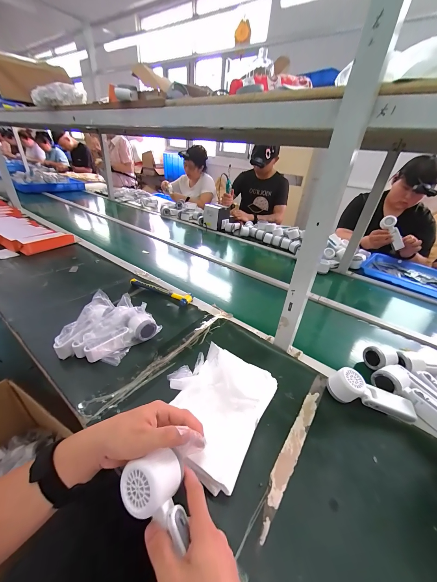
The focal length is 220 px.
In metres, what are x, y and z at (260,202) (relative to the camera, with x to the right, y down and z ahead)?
(0.327, -0.696, 1.753)

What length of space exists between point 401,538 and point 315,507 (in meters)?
0.11

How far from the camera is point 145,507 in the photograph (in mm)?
242

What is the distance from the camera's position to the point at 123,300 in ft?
2.00

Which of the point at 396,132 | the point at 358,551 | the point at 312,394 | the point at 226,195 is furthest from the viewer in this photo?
the point at 226,195

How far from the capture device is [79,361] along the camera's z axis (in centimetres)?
52.3

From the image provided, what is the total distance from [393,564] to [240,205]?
1876 millimetres

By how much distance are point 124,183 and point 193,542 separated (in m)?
2.80

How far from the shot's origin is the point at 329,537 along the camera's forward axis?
30.5cm

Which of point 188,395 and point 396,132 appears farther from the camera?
point 396,132

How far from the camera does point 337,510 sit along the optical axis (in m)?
0.33

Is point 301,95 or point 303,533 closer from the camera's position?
point 303,533

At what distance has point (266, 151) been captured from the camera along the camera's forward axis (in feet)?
3.43

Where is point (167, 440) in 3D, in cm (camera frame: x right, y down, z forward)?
(-5.9, 17.2, 25.6)

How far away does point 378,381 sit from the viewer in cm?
50.0

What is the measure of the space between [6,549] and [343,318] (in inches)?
34.26

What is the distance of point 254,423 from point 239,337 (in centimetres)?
23.5

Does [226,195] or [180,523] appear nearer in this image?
[180,523]

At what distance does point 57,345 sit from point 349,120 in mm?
706

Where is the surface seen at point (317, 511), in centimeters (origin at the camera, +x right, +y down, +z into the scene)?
(14.6, 32.5, 32.8)

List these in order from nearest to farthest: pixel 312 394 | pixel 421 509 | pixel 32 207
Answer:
pixel 421 509
pixel 312 394
pixel 32 207

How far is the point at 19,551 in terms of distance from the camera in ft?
1.47

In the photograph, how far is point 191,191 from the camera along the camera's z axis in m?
2.03
